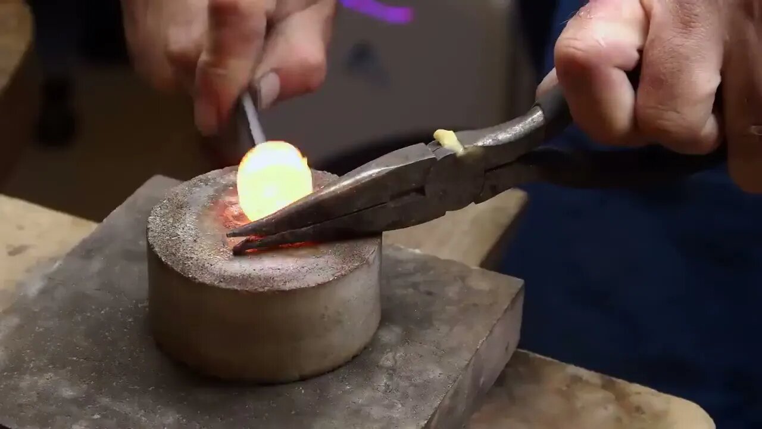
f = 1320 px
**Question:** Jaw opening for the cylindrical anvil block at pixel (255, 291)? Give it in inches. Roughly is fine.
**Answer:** roughly 3 inches

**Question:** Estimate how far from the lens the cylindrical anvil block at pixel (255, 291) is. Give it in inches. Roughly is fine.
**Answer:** roughly 16 inches

